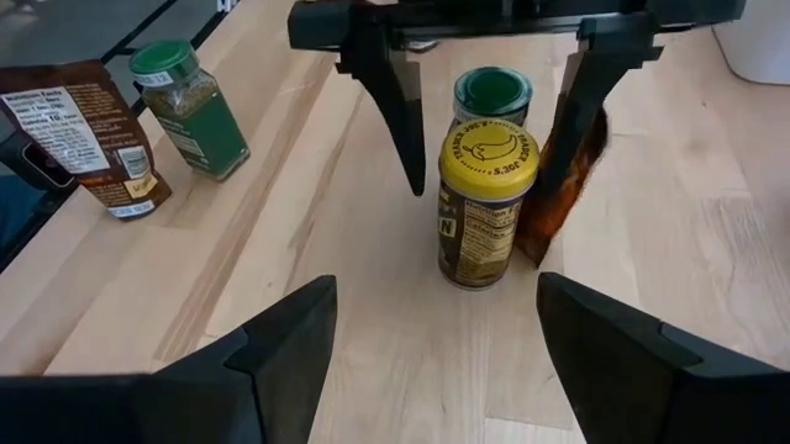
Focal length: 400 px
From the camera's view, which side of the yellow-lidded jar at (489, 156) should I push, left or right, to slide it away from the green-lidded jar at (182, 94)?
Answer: left
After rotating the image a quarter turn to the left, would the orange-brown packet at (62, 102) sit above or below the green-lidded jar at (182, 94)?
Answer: below
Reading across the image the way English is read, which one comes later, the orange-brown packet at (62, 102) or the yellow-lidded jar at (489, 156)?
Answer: the yellow-lidded jar
